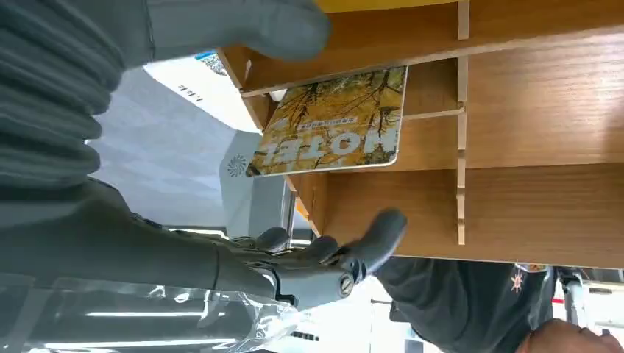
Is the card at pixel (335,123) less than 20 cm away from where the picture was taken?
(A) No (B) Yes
B
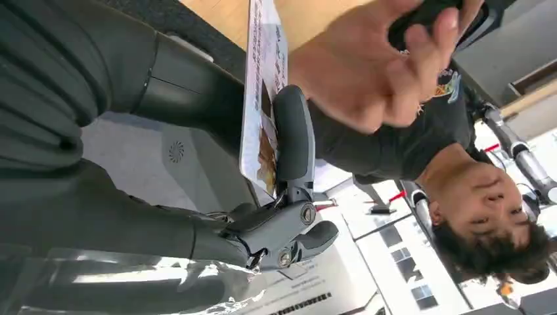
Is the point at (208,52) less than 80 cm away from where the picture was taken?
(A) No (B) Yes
A
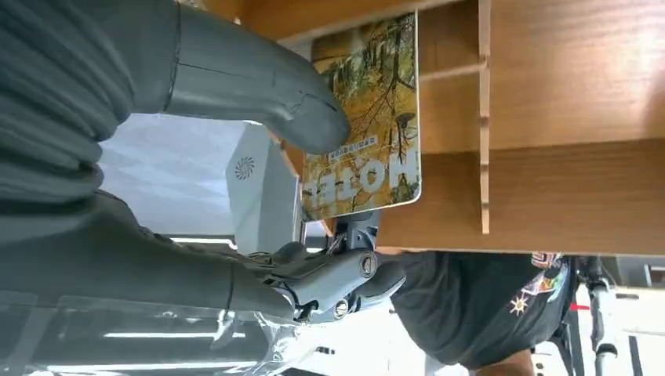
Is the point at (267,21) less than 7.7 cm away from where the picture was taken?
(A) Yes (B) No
B
